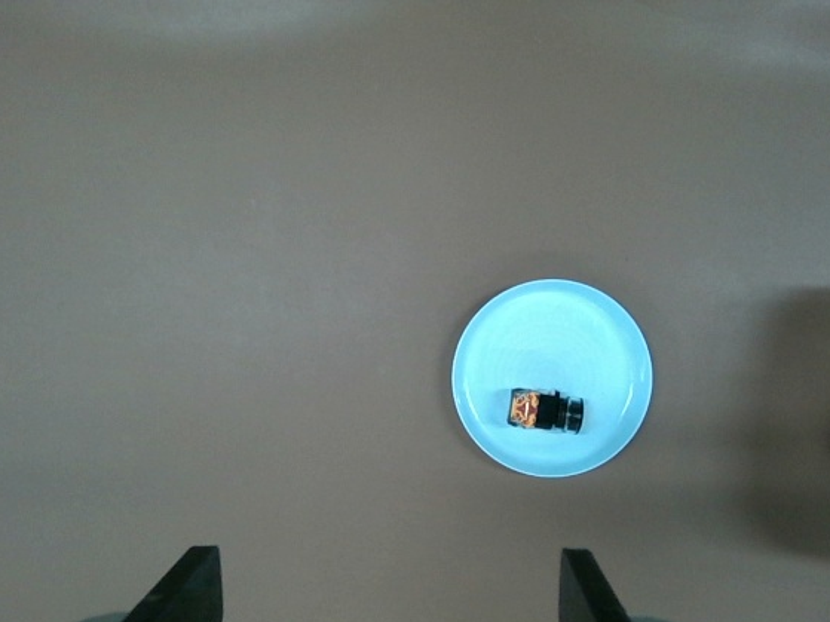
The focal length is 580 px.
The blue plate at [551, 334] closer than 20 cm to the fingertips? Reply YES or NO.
NO
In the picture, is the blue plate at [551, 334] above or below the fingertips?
above
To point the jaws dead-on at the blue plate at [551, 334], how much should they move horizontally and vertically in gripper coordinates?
right 12.9 cm, up 5.5 cm
